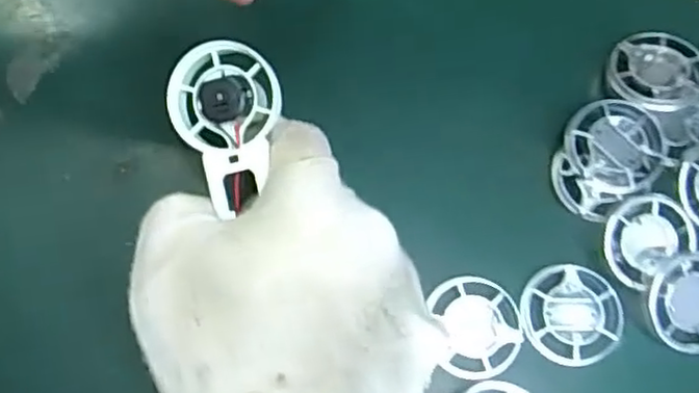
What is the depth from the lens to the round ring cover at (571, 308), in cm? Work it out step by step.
Edge pixels: (520, 315), (624, 315)
Physical span across the view ≈ 4.2 cm
Span in the image = 624 - 520 = 104 px
Focal length ≈ 730 px
Distance from the camera = focal length × physical span / span in the image = 730 × 4.2 / 104 = 29.5 cm
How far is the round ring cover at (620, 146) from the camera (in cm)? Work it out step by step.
Edge pixels: (562, 145), (665, 146)
Physical span across the view ≈ 4.3 cm
Span in the image = √((665 - 562)² + (146 - 145)²) = 103 px
Distance from the camera = focal length × physical span / span in the image = 730 × 4.3 / 103 = 30.5 cm
